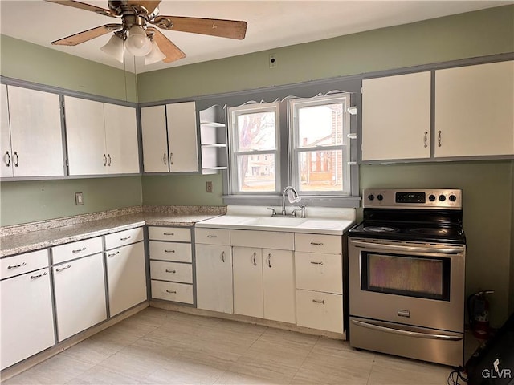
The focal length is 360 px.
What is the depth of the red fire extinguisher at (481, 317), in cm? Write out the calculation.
Edge pixels: (482, 290), (478, 338)
Actual size ≈ 36.0 cm
Size in pixels = √((482 - 478)² + (338 - 290)²) = 48 px
Depth = focal length × actual size / size in pixels = 360 × 36.0 / 48 = 270.0 cm
